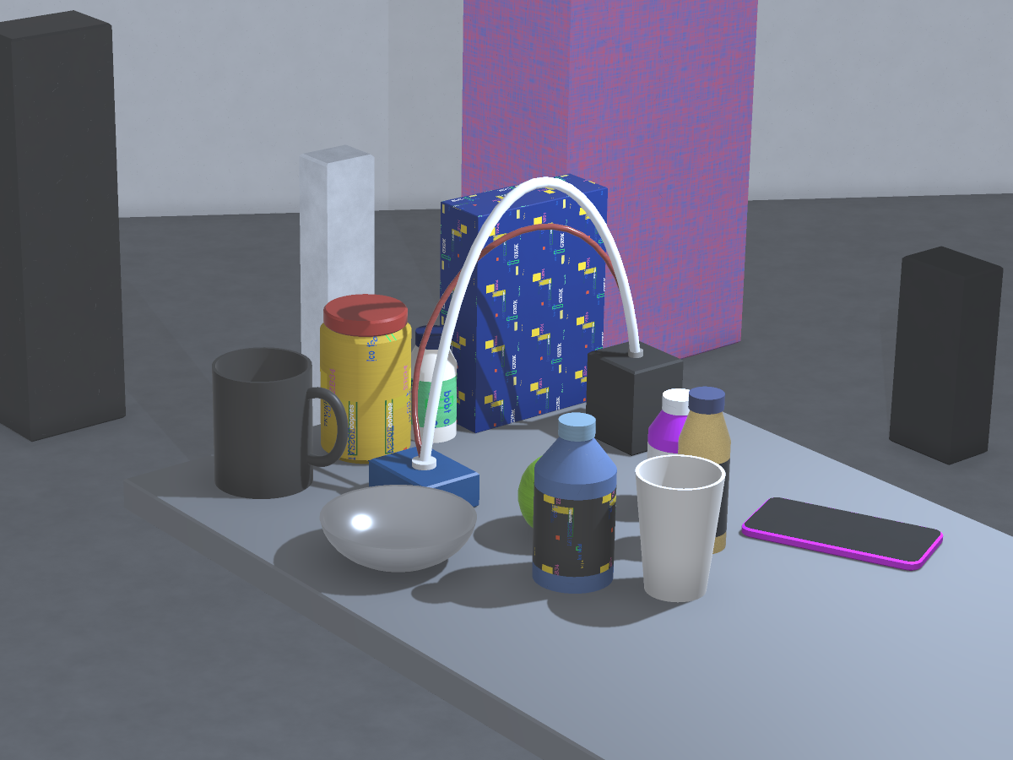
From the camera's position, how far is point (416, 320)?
5336mm

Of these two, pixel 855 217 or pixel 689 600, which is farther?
pixel 855 217

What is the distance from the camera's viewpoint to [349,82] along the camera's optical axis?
19.244ft

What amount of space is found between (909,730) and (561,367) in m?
0.67

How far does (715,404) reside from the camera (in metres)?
2.27

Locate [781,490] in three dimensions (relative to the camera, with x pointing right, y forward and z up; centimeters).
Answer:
(24.3, 244.3, -9.7)

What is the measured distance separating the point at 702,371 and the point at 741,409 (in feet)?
0.64

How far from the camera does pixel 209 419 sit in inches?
190.87

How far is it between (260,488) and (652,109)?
2.63 meters

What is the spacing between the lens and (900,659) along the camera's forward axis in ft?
7.02

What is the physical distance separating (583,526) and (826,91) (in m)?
3.93

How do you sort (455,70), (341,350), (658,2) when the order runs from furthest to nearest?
(455,70) > (658,2) > (341,350)

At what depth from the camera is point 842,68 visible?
6010 mm

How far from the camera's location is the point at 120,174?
5.87 meters

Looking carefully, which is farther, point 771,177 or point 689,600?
point 771,177

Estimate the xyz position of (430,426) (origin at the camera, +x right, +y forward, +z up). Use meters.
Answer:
(-0.066, 2.390, -0.040)

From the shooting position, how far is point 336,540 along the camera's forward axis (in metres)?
2.25
